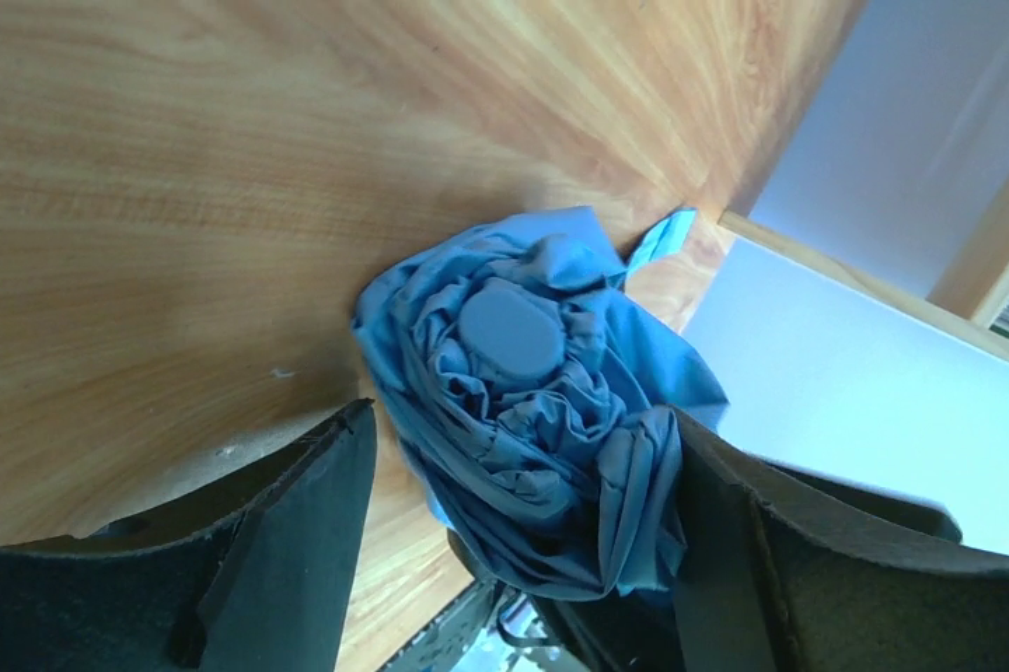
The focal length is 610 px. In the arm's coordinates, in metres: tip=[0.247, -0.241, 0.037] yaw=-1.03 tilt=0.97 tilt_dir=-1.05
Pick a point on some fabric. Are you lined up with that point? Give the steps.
Fabric: at (530, 371)
Where the gripper would land if it went straight down: (407, 349)
Offset right in the picture: about 0.001 m
Offset up in the picture: about 0.019 m (measured in the arm's xy plane; from this camera angle, the point appears below the landing spot)
Picture right, in the arm's axes = (cos(yaw), sin(yaw)) = (cos(-1.03), sin(-1.03)) = (0.515, -0.857)
Picture up, in the arm's axes = (-sin(yaw), cos(yaw)) = (0.857, 0.515)
Move = offset right * picture right + offset up * picture up = 0.001 * (0.515, -0.857) + 0.019 * (0.857, 0.515) = (0.017, 0.009) m
Target = tip + move = (0.247, -0.241) + (0.017, 0.009) = (0.264, -0.232) m
Length of the move = sqrt(0.017^2 + 0.009^2) = 0.019 m
Lined up (within 0.02 m)? 0.019 < 0.02, so yes
